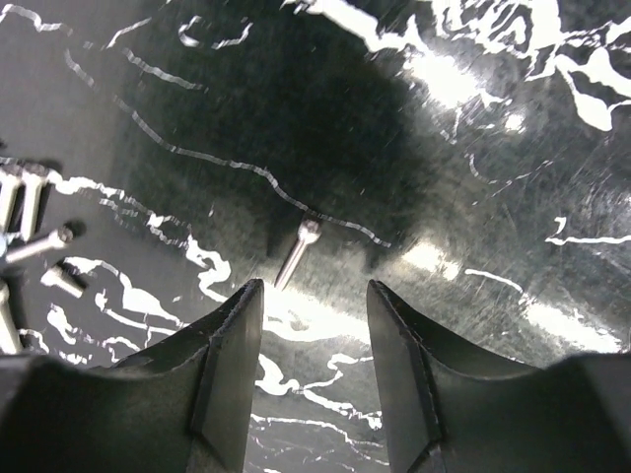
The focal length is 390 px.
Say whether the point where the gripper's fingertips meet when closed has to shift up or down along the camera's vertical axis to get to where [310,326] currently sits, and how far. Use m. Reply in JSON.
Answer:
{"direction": "down", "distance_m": 0.020}

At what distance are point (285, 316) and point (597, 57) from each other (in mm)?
146

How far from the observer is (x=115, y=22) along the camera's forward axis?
122 millimetres

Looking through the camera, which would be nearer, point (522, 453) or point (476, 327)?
point (522, 453)

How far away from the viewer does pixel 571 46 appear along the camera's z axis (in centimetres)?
11.4

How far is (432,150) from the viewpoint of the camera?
133 millimetres

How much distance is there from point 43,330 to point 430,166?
201 mm

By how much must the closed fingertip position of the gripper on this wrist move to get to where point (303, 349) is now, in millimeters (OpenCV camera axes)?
(-6, 32, 34)

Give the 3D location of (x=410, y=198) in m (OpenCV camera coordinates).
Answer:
(0.034, -0.015, 0.142)

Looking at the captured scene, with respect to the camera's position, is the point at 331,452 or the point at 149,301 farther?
the point at 331,452

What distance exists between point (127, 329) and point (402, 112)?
0.525 ft

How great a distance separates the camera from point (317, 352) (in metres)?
0.183

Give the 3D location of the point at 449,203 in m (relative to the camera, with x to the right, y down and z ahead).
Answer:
(0.048, -0.014, 0.142)

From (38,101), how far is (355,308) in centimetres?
14.5

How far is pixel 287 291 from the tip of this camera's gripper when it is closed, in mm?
22

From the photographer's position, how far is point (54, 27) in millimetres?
124

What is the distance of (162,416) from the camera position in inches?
2.19

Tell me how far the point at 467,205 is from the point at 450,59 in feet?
0.166

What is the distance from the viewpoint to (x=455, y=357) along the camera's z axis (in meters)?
0.077

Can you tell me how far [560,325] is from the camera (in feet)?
0.537

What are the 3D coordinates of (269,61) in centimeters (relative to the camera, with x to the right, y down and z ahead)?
(-1.6, -5.8, 12.4)

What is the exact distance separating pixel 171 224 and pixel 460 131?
115mm

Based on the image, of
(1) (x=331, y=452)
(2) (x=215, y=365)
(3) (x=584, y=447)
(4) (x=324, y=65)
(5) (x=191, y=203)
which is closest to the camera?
(3) (x=584, y=447)

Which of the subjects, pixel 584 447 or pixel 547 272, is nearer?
pixel 584 447

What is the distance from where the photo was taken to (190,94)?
13.1 cm

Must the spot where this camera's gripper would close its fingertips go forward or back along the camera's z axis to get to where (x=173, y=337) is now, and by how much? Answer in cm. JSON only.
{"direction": "back", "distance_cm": 5.7}

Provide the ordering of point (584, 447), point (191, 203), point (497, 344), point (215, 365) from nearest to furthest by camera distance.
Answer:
point (584, 447) → point (215, 365) → point (191, 203) → point (497, 344)
